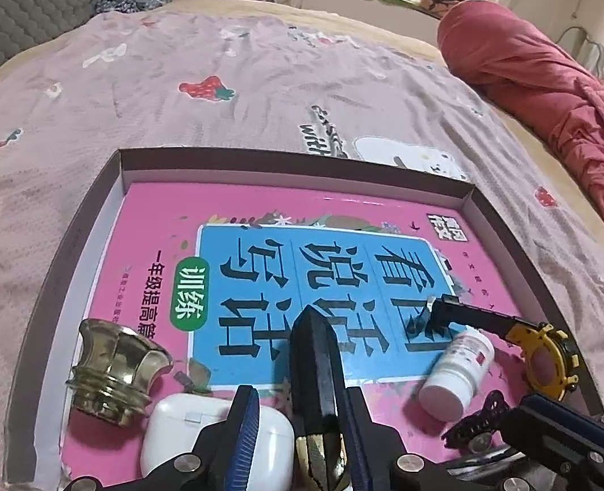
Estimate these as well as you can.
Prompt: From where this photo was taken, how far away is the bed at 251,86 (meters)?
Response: approximately 0.435 m

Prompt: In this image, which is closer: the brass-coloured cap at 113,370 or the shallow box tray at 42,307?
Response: the brass-coloured cap

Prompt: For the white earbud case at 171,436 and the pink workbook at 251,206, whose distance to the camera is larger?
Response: the pink workbook

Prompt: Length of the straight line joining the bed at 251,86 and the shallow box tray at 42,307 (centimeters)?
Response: approximately 39.2 cm

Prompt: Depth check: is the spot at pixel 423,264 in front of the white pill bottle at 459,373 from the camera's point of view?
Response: no

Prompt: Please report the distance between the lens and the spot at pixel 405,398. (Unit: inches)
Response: approximately 6.3 in

